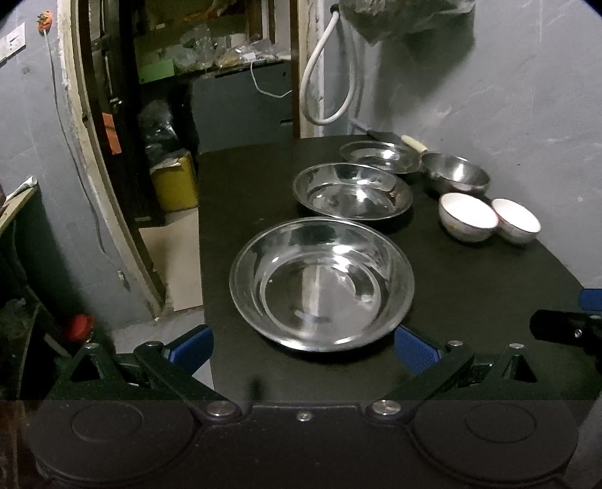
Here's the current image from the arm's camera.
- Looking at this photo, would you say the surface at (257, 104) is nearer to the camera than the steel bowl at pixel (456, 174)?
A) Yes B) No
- B
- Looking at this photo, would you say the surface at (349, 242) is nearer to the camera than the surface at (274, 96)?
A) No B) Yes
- B
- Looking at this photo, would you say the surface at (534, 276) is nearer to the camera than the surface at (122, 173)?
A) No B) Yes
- B
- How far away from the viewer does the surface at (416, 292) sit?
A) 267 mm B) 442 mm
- A
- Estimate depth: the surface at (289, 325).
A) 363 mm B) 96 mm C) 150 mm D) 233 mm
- D
